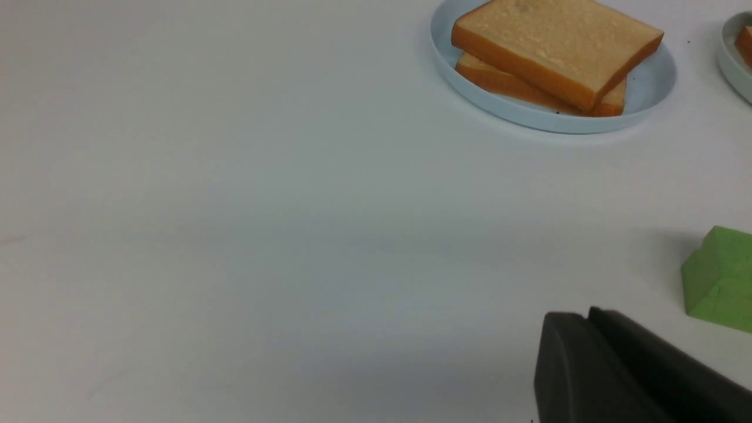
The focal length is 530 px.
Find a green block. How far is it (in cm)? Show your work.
Pixel: (719, 278)
Edges: (716, 226), (716, 323)
Span in pixels = 323 - 226 = 97 px
Real span: about 4.7 cm
Depth = focal length * real span / span in pixels = 530 * 4.7 / 97 = 25.7 cm
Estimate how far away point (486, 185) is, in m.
0.312
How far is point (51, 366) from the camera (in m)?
0.218
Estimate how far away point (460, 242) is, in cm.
28.1
